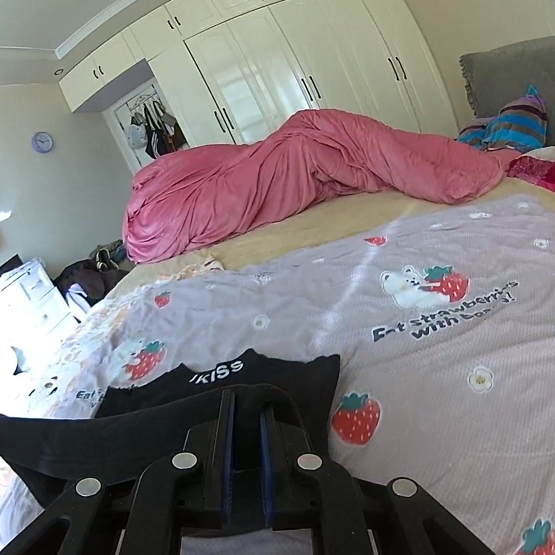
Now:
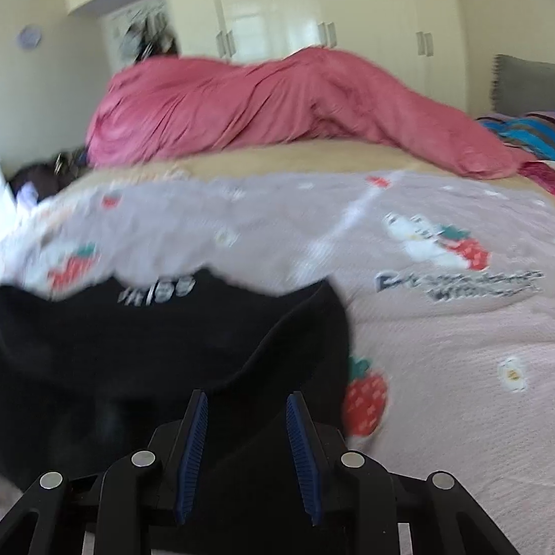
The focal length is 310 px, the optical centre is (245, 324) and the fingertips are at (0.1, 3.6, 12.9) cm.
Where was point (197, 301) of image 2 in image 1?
[247, 373]
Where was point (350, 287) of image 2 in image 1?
[353, 343]
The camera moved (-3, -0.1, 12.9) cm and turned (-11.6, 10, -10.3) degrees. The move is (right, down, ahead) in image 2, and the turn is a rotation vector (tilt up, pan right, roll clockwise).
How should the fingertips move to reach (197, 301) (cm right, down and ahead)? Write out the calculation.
In image 1: (247, 373)
Lens distortion: small
Without the rotation = (247, 373) rotated by (11.6, -10, 10.3) degrees = (190, 305)
Disparity in x = 190 - 197 = -7 px, too small to triangulate
Depth by eye ≈ 31.3 cm
Right of the camera ≈ -5.0 cm
Down from the camera ≈ -2.3 cm
From the fingertips = (right, down, depth) - fingertips = (-5.0, -2.3, 31.3) - (0.1, 3.6, 12.9) = (-5.1, -5.9, 18.4) cm
Between the fingers? no
